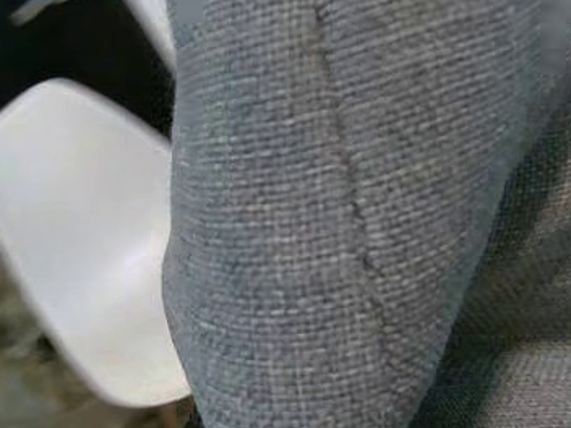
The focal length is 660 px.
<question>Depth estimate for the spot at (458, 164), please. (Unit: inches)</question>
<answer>2.6 inches.</answer>
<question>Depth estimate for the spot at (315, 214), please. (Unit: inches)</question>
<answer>2.5 inches.</answer>
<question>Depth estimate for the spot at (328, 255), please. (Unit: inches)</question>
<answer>2.4 inches.</answer>
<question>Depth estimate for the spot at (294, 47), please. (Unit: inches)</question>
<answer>2.5 inches.</answer>
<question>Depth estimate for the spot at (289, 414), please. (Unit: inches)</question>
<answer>2.4 inches.</answer>
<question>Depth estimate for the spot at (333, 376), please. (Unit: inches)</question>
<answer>2.4 inches.</answer>
